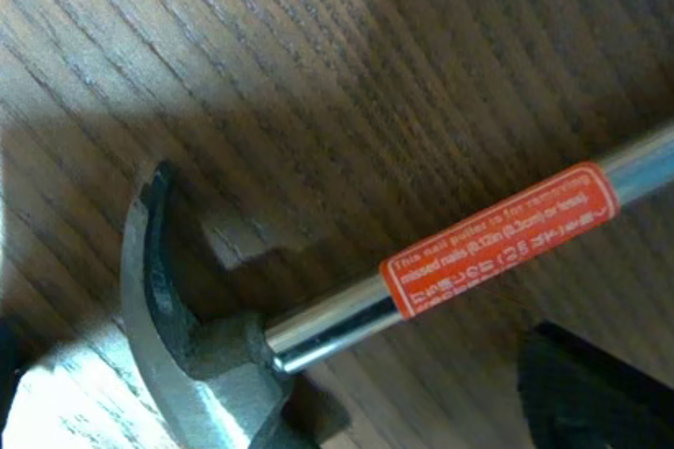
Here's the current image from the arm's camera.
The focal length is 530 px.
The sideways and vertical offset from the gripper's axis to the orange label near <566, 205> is 4 cm to the right and 3 cm up.
